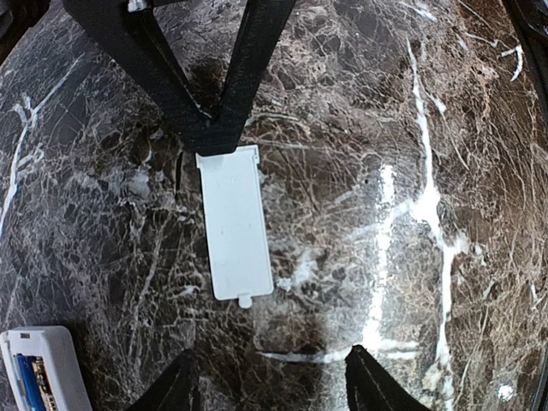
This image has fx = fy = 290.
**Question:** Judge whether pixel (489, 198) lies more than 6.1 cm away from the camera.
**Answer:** Yes

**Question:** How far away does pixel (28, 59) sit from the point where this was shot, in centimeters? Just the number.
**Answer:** 13.6

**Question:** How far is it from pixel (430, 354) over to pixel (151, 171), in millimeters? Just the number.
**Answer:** 154

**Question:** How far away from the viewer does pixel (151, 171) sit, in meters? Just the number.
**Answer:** 0.123

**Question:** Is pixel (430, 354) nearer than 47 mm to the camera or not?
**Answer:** No

